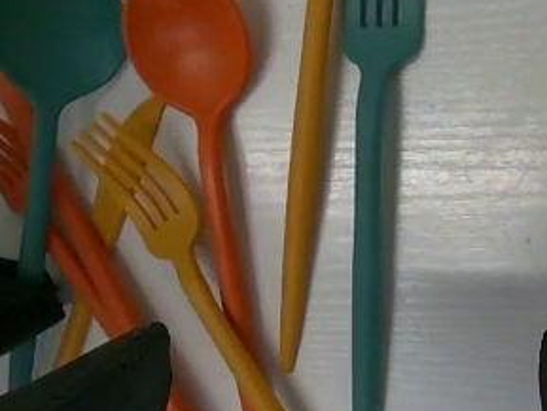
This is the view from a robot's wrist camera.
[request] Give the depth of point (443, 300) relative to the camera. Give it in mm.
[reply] 201mm
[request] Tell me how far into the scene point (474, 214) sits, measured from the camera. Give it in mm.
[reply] 195mm
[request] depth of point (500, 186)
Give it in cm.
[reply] 19.1cm
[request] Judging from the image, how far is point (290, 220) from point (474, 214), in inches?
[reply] 2.1in
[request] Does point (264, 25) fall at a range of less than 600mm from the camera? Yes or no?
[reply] yes
